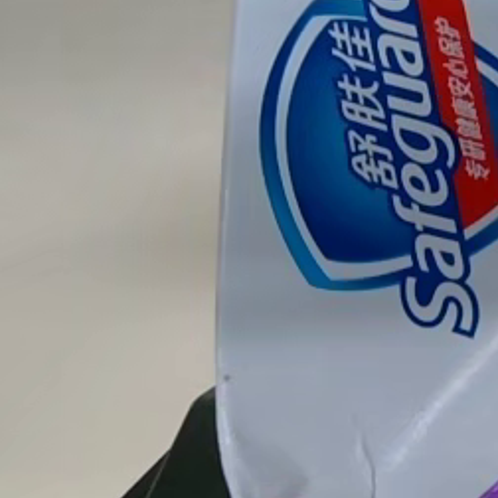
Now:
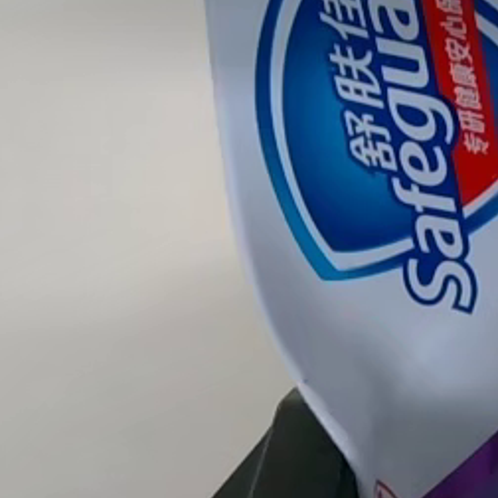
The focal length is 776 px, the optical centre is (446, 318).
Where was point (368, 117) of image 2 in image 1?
moved
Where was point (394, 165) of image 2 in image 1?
moved
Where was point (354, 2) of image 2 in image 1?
moved
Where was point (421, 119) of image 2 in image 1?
moved
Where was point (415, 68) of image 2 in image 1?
moved
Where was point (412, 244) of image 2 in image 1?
moved
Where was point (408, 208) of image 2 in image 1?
moved
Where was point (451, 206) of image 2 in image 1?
moved
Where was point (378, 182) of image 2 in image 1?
moved
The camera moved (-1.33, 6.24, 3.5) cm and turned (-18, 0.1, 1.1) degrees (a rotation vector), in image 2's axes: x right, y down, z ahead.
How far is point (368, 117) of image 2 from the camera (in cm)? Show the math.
Same point in image 1: it moved, so can't triangulate
Estimated depth ≈ 6.7 cm
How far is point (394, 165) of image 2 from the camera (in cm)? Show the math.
Same point in image 1: it moved, so can't triangulate
Estimated depth ≈ 6.7 cm
